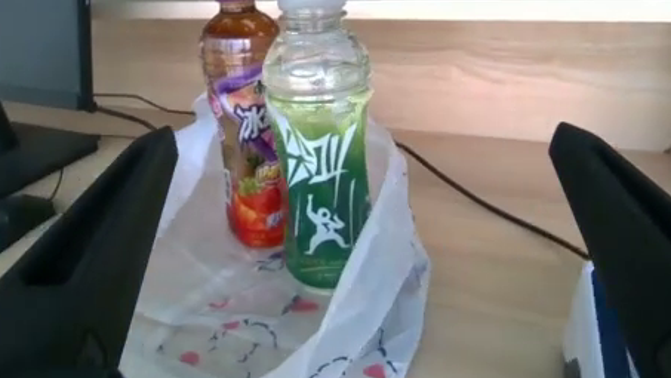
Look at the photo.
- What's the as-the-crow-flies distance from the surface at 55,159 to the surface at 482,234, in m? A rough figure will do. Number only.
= 0.48
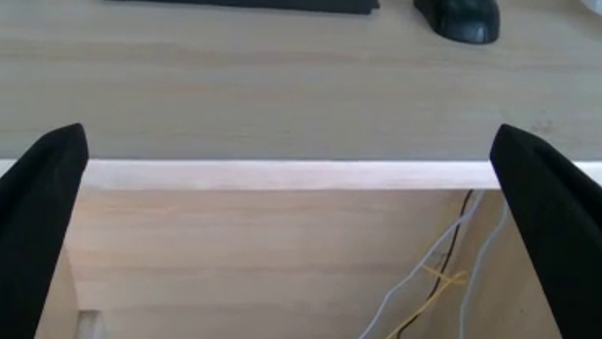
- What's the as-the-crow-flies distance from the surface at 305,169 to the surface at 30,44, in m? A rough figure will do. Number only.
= 0.21
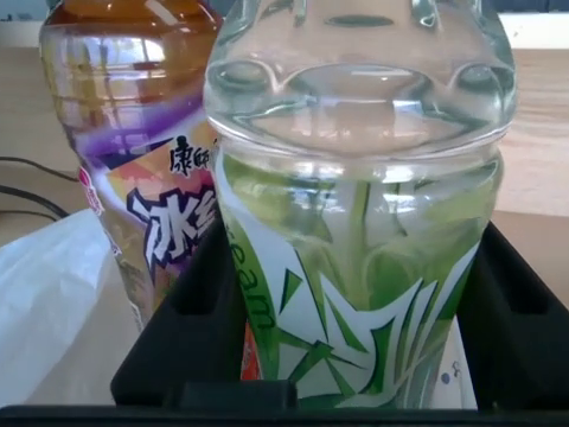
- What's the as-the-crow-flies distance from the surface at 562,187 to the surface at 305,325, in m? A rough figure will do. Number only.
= 0.35
